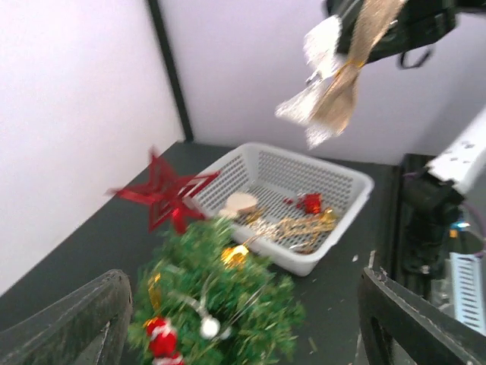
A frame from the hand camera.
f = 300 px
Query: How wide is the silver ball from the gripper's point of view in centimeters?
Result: 1.6
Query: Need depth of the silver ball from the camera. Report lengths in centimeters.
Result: 25.8
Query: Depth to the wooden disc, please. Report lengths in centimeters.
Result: 72.2
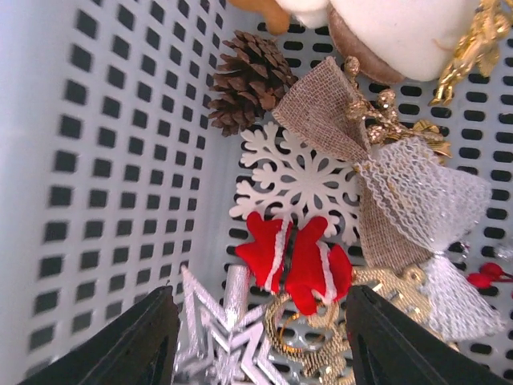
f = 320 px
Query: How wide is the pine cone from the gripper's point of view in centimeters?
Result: 4.0
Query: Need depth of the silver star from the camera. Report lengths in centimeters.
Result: 14.2
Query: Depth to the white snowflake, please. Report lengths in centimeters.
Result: 16.1
